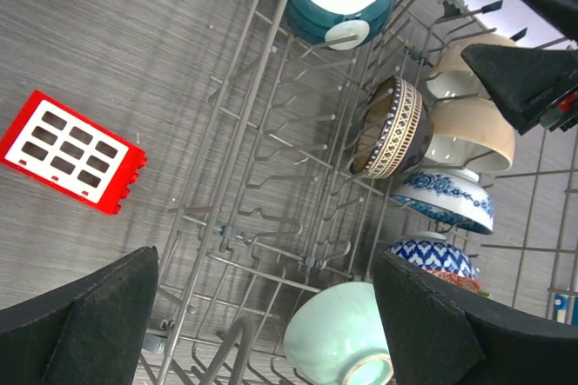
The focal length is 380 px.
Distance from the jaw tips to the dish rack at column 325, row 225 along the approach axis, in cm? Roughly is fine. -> The dish rack at column 325, row 225 is 20 centimetres ahead.
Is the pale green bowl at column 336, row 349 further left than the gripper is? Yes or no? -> no
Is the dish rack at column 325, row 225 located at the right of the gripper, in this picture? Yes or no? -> yes
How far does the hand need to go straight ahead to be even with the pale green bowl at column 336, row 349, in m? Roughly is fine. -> Approximately 0.04 metres.
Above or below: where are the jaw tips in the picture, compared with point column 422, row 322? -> In the picture, the jaw tips are above point column 422, row 322.
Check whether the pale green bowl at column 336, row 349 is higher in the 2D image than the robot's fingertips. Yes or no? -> No.
